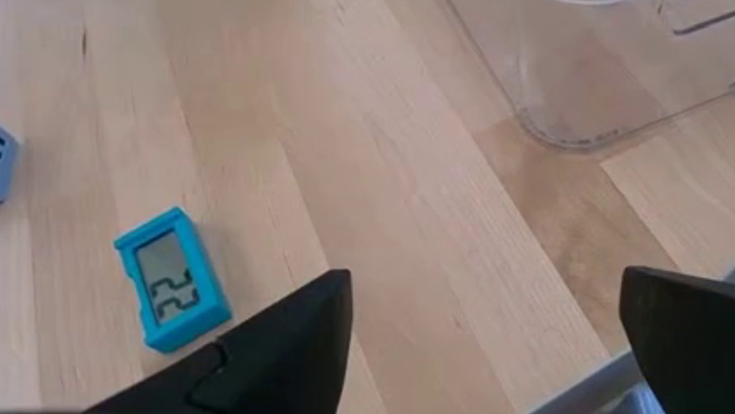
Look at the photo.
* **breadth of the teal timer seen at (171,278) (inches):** 1.4
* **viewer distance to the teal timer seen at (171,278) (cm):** 26.5
